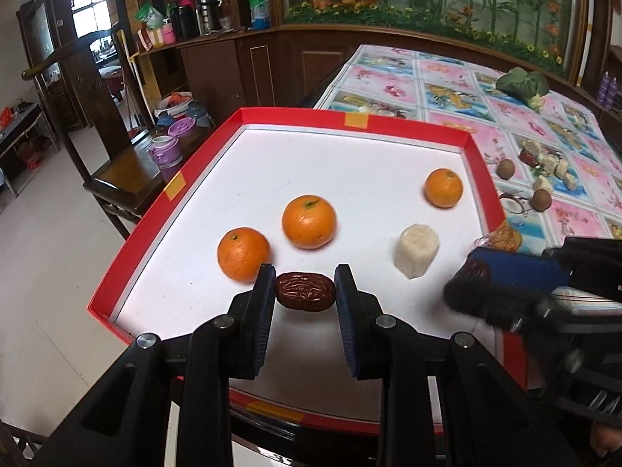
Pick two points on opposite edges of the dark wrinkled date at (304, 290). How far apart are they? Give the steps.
Actual size ≈ 1.8 cm
Opposite edges: (303, 311), (306, 272)
Size in the image = √((306 - 303)² + (311 - 272)²) = 39 px
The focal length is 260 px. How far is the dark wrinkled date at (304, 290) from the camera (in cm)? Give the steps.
Distance from the camera = focal length · actual size / size in the image = 260 · 1.8 / 39 = 12.0 cm
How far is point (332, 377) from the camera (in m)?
0.120
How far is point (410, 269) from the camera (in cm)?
15.2
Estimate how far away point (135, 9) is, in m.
1.190
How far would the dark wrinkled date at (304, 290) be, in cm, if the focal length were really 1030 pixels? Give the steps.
Distance from the camera = focal length · actual size / size in the image = 1030 · 1.8 / 39 = 47.5 cm
